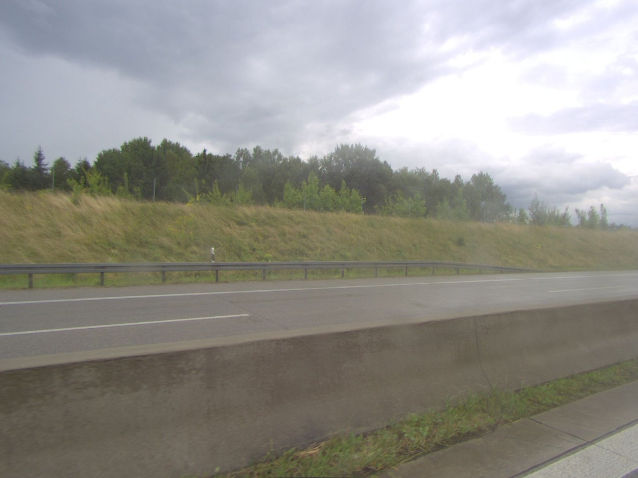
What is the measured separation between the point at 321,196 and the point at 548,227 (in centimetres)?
2629

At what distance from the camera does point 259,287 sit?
41.3 feet

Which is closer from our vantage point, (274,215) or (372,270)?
(372,270)

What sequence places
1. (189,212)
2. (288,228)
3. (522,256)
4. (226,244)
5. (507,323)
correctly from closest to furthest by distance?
(507,323) < (226,244) < (189,212) < (288,228) < (522,256)

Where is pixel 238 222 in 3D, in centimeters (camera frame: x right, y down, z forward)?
(-473, -92, 2292)

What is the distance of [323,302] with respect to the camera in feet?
33.1

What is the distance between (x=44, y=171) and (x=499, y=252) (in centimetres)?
7693

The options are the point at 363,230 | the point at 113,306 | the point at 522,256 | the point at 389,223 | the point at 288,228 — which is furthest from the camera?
the point at 522,256

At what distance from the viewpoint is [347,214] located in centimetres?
2866

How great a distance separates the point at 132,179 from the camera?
69.1 m

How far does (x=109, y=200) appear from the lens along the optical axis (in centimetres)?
2066

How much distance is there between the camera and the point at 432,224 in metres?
32.6

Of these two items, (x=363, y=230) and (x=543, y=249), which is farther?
(x=543, y=249)

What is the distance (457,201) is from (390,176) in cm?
3328

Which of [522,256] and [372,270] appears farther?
[522,256]

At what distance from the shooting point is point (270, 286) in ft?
42.7

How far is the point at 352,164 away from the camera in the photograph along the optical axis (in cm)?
6969

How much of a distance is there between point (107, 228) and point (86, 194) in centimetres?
299

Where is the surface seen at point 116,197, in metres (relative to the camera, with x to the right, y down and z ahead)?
(-11.03, -2.19, 21.18)

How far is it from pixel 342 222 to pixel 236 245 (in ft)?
27.0

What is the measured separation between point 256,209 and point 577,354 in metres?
21.7

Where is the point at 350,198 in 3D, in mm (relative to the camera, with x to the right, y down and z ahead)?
(2641, -3305, 32956)

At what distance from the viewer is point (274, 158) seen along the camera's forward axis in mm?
76124
